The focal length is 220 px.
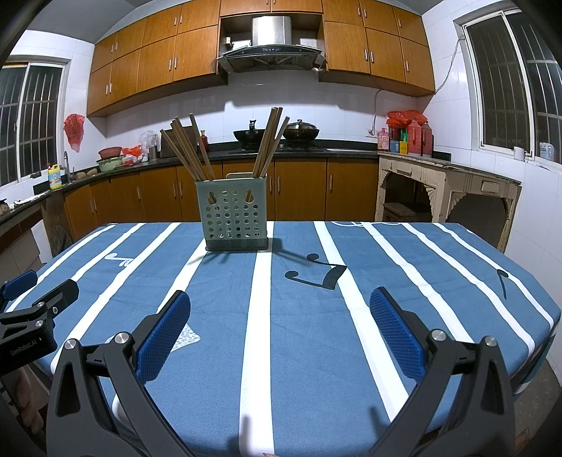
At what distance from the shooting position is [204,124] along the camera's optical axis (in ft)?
6.235

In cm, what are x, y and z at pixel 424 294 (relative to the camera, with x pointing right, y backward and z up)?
(22.6, -27.5, -10.3)

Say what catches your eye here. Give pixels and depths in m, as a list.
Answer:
- brown cabinets [158,197]: 1.587 m
- blue striped cloth [299,334]: 0.232 m
- worn cream side table [446,186]: 0.736 m

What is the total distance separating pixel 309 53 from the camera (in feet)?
4.279

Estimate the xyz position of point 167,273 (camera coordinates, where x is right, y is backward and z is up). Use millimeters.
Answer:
(-201, -343, -80)

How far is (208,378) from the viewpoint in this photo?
0.171 metres

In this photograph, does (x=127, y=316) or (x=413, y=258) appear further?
(x=413, y=258)

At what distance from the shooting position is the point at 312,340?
22.3 centimetres

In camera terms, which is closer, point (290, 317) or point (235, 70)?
point (290, 317)

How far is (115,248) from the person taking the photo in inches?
16.60

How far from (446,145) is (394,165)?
0.922 m

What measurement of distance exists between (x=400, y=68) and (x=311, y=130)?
43.84 inches

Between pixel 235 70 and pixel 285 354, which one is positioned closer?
pixel 285 354

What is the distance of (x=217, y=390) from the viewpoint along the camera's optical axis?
0.160m

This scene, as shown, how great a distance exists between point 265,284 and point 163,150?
218.4 cm

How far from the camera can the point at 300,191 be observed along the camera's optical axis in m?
1.588

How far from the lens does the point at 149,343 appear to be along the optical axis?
0.206 ft

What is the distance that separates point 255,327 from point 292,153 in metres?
1.406
